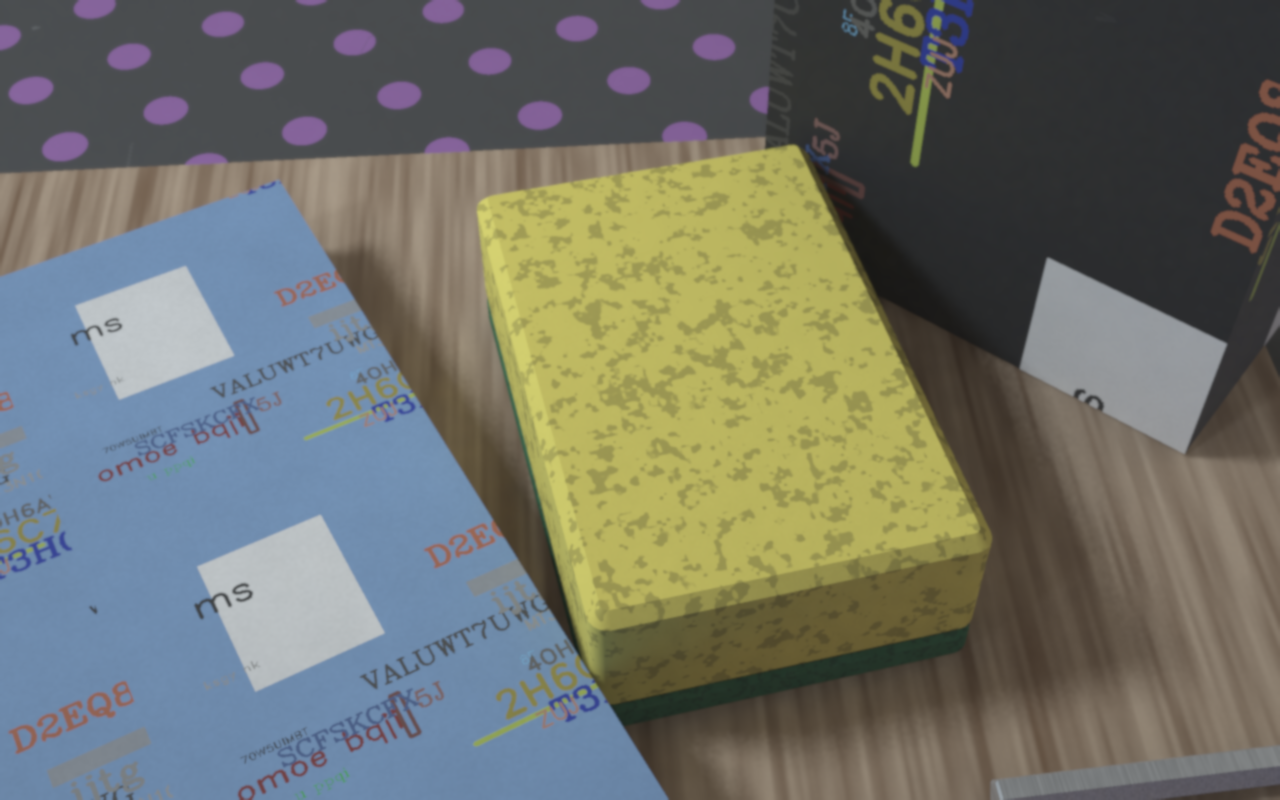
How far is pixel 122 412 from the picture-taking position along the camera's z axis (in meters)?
0.267

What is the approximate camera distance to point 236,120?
344 mm

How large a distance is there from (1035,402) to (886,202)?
4.4cm

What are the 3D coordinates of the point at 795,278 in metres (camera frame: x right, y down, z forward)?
(0.025, -0.020, 0.267)

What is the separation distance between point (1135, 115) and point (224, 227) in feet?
0.519

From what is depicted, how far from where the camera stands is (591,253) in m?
0.271

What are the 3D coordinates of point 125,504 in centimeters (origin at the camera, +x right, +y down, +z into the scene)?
(-8.0, 1.6, 25.4)

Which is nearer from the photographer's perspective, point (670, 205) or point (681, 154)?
point (670, 205)

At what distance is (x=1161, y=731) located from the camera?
245mm

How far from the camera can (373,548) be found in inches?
9.78

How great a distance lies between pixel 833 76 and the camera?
27.8cm

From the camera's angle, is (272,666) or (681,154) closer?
(272,666)

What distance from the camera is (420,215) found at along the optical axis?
321 millimetres

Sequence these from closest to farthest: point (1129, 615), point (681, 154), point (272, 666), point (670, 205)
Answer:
point (272, 666), point (1129, 615), point (670, 205), point (681, 154)

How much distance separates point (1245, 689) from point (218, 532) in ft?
0.521

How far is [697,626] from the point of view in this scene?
229 mm

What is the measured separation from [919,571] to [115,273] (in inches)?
5.93

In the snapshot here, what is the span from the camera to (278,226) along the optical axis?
296 millimetres

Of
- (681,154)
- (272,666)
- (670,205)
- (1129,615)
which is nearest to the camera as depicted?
(272,666)

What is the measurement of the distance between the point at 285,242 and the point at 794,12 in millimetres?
98

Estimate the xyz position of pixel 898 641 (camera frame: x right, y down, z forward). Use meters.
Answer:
(0.039, 0.036, 0.246)

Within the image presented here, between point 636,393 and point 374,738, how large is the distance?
0.065m
